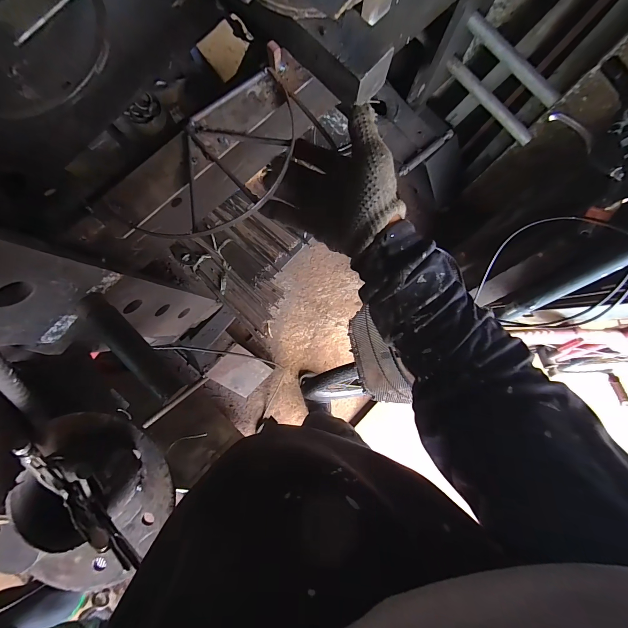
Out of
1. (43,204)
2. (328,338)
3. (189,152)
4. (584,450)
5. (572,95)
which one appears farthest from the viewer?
(328,338)

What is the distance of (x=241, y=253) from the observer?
2.848ft

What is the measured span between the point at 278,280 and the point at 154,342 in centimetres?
56.0

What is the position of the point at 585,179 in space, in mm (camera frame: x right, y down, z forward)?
(636, -315, 724)

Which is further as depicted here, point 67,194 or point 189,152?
point 67,194

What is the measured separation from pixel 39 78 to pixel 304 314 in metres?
1.006

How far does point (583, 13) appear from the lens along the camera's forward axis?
0.639 m

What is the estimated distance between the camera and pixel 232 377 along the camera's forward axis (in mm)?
1114

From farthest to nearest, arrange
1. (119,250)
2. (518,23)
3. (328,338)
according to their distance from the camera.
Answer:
1. (328,338)
2. (518,23)
3. (119,250)

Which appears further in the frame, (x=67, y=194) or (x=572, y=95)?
(x=572, y=95)

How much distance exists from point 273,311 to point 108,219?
3.196 feet

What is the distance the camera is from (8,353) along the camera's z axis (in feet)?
1.532

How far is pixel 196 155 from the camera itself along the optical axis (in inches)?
13.20

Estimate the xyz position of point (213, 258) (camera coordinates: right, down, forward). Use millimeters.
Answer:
(-287, -160, 886)

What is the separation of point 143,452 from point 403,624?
412 millimetres

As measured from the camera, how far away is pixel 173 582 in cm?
23.8

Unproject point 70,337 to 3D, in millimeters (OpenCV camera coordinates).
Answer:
(-321, 31, 409)

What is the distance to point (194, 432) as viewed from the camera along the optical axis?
1.028m

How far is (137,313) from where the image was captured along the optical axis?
1.654 feet

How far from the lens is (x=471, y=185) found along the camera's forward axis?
1.156 m

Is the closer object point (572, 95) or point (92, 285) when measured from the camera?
point (92, 285)

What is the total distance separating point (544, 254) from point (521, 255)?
64 mm

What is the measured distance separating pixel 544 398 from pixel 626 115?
43.8cm
